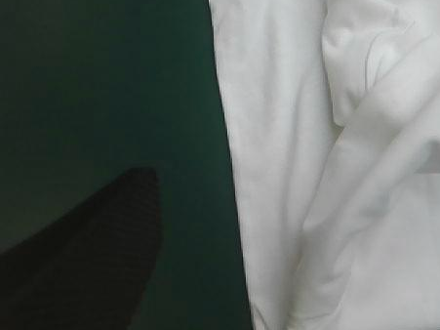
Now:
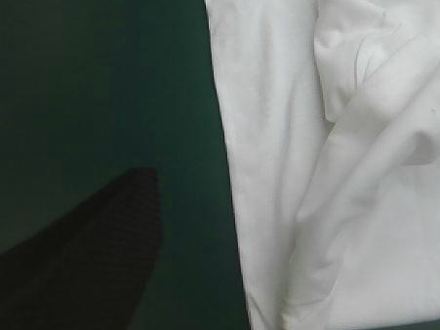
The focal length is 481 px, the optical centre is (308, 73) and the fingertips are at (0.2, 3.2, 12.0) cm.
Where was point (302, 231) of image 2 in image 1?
[309, 243]
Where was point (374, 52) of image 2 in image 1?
[385, 52]
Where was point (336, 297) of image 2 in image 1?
[344, 310]
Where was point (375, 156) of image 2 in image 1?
[386, 165]
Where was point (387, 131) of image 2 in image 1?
[399, 138]
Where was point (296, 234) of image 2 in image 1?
[302, 245]
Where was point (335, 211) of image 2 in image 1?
[343, 222]
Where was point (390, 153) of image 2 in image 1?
[402, 162]
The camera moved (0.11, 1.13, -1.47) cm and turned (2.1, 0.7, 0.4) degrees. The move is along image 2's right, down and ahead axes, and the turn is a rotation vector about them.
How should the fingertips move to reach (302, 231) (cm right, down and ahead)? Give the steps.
Same point in image 1: (309, 243)
Lens distortion: small
Corrected for the turn = (309, 243) rotated by (-2.1, -0.7, -0.4) degrees = (304, 263)
Shift in y = 263 - 231 = 32 px
Pixels from centre = 263 - 73 = 190 px
Depth = (focal length × move down - pixels from centre × move ahead) / shift = (481 × 1.13 - 190 × (-1.47)) / 32 = (543.53 - (-279.3)) / 32 = 822.83 / 32 = 25.7 cm
Right of the camera = (x - centre x) × depth / focal length = (302 - 308) × 25.7 / 481 = -0.3 cm
Down from the camera = (y - centre y) × depth / focal length = (231 - 73) × 25.7 / 481 = 8.4 cm
Offset = (right, down, depth) - fingertips = (-0.3, 8.4, 25.7) - (0.2, 3.2, 12.0) = (-0.5, 5.2, 13.7) cm
Between the fingers? no
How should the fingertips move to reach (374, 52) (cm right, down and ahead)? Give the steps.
Same point in image 1: (385, 52)
Lens distortion: small
Corrected for the turn = (385, 52) rotated by (-2.1, -0.7, -0.4) degrees = (379, 69)
Shift in y = 69 - 52 = 17 px
Pixels from centre = 69 - 73 = -4 px
Depth = (focal length × move down - pixels from centre × move ahead) / shift = (481 × 1.13 - (-4) × (-1.47)) / 17 = (543.53 - 5.88) / 17 = 537.65 / 17 = 31.6 cm
Right of the camera = (x - centre x) × depth / focal length = (374 - 308) × 31.6 / 481 = 4.3 cm
Down from the camera = (y - centre y) × depth / focal length = (52 - 73) × 31.6 / 481 = -1.4 cm
Offset = (right, down, depth) - fingertips = (4.3, -1.4, 31.6) - (0.2, 3.2, 12.0) = (4.1, -4.6, 19.6) cm
Between the fingers? no
